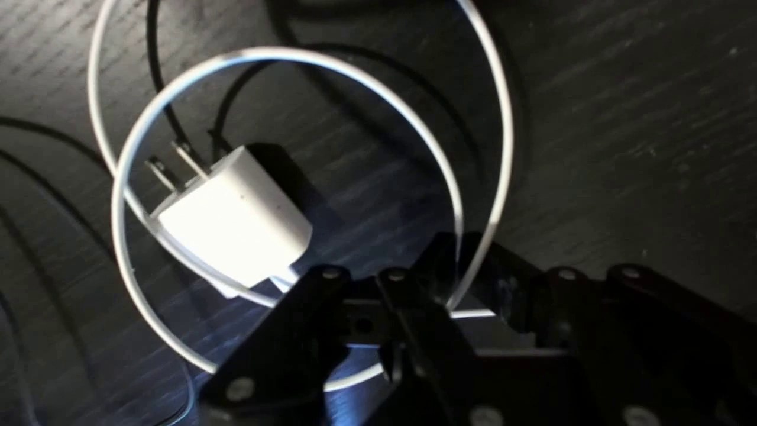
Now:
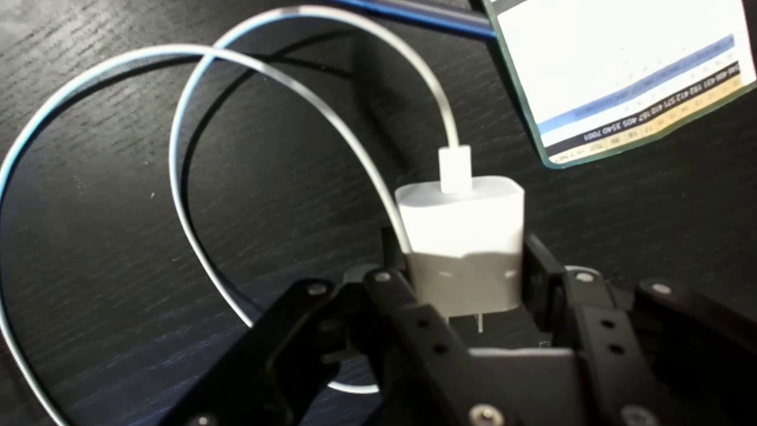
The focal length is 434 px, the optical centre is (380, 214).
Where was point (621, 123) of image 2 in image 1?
out of view
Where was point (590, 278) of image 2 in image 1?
on the gripper
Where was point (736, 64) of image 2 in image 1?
out of view
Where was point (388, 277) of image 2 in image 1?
on the gripper
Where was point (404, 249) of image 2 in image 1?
moved
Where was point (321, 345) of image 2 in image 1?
on the gripper
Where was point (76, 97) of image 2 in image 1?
out of view
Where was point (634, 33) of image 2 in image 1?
out of view
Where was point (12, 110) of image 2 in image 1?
out of view
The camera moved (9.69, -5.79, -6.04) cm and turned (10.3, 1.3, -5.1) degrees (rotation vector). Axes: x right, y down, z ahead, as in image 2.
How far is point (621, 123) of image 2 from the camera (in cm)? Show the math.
Same point in image 1: out of view, so can't triangulate
Depth by eye ≈ 20.6 cm
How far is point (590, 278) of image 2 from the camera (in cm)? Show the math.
Same point in image 1: it moves with the camera, so can't triangulate
Depth by eye ≈ 12.5 cm
